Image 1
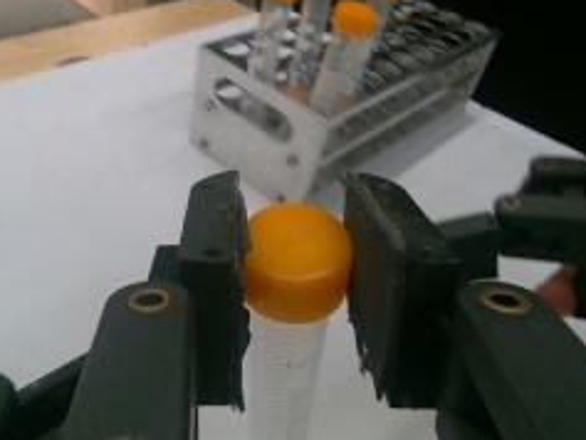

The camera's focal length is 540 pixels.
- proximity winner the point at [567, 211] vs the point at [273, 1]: the point at [567, 211]
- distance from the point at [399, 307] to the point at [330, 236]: 31 mm
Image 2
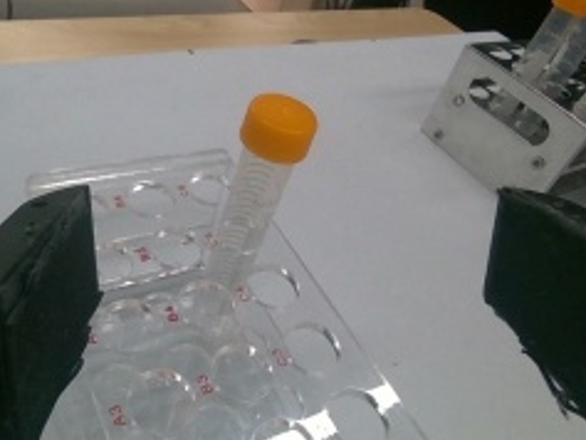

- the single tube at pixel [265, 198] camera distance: 165 mm
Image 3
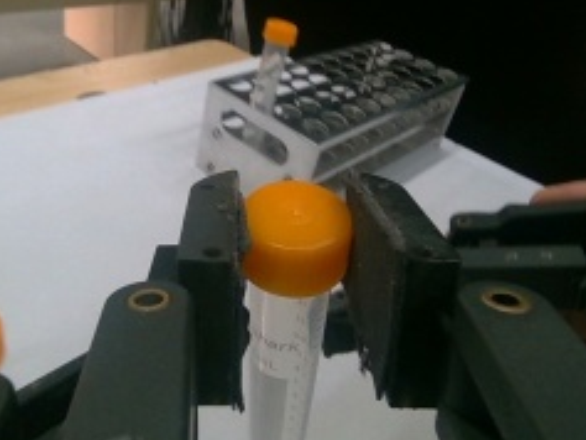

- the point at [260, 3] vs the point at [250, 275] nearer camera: the point at [250, 275]
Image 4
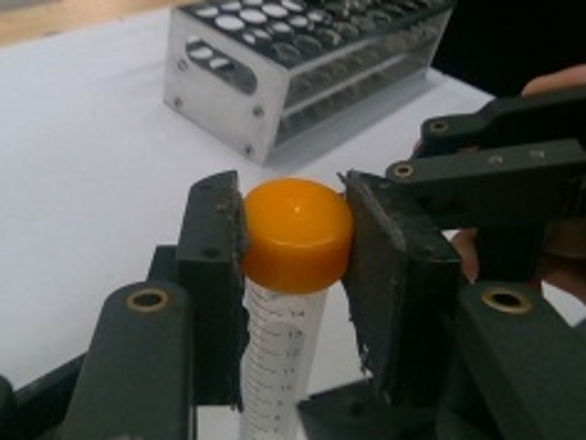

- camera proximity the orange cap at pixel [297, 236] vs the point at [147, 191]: the orange cap at pixel [297, 236]
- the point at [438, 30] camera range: 484 mm
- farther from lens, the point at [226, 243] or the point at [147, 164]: the point at [147, 164]
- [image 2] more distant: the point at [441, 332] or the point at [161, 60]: the point at [161, 60]
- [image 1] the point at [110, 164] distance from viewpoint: 339 mm
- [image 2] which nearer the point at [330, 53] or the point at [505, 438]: the point at [505, 438]
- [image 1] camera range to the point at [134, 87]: 413 mm
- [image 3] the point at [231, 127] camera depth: 400 mm
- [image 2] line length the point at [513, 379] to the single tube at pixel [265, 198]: 175 mm
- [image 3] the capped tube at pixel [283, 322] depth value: 104 mm
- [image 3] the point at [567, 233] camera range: 193 mm
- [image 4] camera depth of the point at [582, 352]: 65 mm
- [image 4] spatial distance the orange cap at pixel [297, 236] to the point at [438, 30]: 437 mm
